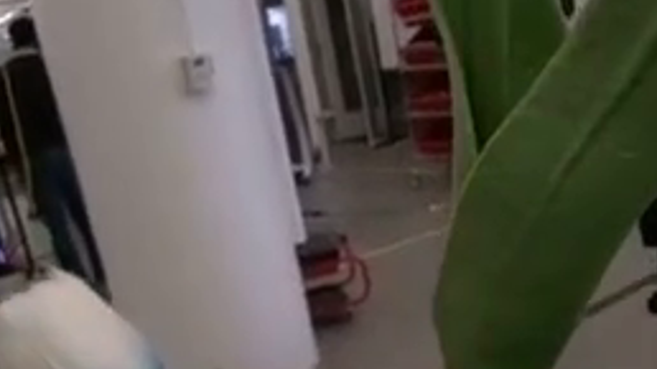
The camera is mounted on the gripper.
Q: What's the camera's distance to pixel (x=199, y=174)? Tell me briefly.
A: Around 2.68 m.
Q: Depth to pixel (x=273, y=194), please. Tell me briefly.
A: About 2.85 m.
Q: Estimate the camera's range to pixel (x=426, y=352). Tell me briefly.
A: 2.95 m.
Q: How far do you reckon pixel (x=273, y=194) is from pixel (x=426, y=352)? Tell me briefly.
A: Roughly 0.79 m.
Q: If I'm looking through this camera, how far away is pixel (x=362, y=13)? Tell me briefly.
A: Estimated at 5.23 m.
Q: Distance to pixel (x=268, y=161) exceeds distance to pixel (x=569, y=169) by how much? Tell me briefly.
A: By about 2.74 m.
